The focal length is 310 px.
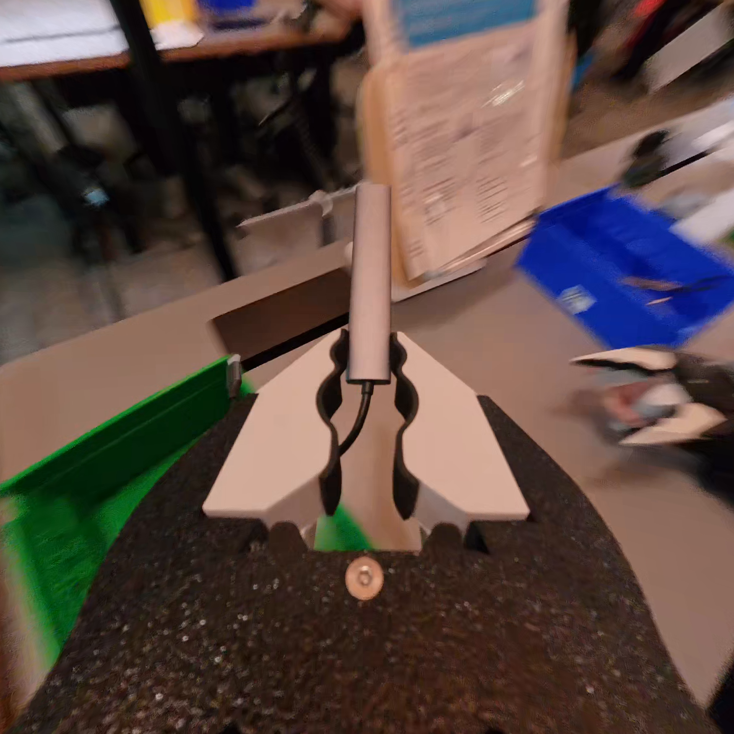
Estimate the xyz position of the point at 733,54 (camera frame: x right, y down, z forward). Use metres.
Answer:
(3.762, -3.201, 3.158)

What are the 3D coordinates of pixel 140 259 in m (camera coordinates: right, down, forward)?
(-1.089, -0.515, 1.480)

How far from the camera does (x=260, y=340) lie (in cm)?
47.0

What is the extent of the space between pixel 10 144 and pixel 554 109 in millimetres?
1802

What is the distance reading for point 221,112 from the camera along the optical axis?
148.6 cm

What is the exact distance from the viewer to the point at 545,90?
0.41m

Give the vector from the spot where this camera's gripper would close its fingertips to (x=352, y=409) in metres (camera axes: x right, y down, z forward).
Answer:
(-0.020, 0.074, 0.276)

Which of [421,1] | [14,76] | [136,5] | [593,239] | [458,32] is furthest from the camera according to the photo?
[14,76]

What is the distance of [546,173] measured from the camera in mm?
486

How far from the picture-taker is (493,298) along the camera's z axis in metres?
0.56

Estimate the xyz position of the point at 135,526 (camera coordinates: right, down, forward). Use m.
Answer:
(-0.046, 0.031, 0.061)

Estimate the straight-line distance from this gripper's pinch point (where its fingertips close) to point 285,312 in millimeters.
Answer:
381

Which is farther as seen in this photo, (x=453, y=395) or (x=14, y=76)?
(x=14, y=76)

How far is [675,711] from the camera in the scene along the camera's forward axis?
0.133ft

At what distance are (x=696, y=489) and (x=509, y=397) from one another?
0.863 ft

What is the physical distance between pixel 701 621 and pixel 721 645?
2.4 cm

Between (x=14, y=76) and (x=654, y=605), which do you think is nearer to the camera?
(x=654, y=605)

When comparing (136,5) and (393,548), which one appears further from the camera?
(136,5)

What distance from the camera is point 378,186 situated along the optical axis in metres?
0.17

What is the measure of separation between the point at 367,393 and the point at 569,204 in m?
0.62

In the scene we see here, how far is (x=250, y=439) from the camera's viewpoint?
0.08m

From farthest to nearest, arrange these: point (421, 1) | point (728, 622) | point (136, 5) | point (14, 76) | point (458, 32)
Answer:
point (14, 76)
point (136, 5)
point (728, 622)
point (458, 32)
point (421, 1)

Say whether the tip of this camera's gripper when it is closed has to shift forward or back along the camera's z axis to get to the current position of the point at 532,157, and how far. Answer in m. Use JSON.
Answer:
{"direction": "forward", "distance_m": 0.301}

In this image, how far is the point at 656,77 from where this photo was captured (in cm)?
292.8

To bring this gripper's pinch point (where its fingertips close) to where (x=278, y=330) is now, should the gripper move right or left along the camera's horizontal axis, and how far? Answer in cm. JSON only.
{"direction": "left", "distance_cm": 13.8}

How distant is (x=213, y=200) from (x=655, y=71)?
178.03 inches

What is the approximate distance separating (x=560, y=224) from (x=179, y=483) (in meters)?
0.72
